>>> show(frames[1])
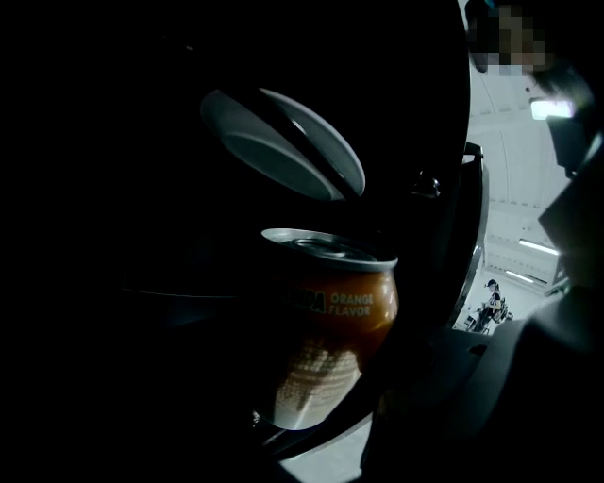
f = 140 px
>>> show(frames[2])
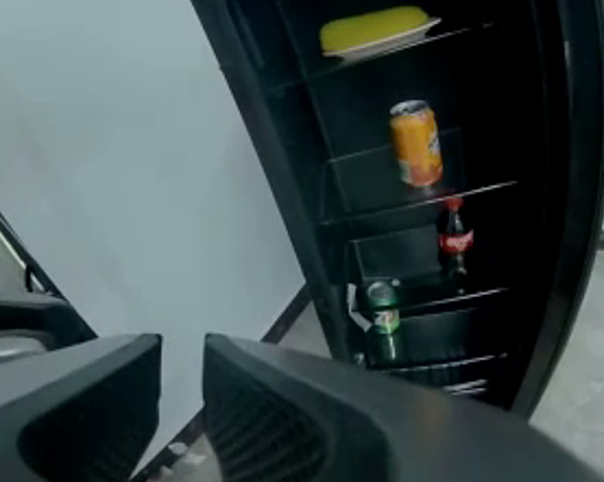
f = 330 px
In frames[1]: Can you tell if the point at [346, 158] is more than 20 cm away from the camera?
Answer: No.
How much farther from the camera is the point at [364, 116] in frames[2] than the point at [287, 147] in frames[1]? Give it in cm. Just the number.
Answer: 56.9
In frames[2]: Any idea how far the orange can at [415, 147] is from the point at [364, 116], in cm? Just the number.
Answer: 21.5
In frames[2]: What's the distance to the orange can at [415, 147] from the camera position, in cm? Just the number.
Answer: 47.4
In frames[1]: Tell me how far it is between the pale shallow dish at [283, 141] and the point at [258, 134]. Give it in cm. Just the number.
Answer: 1.7
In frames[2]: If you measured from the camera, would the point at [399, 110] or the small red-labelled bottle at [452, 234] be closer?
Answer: point at [399, 110]
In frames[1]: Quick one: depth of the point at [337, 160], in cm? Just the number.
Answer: 9.3
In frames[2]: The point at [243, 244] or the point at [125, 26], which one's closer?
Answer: point at [125, 26]
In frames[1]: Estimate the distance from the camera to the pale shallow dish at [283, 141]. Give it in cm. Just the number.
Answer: 8.0
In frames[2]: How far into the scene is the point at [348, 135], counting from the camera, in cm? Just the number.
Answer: 68.5
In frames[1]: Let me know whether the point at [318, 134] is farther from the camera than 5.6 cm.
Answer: Yes.
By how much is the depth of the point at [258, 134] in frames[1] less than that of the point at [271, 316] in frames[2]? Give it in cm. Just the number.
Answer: 107.6
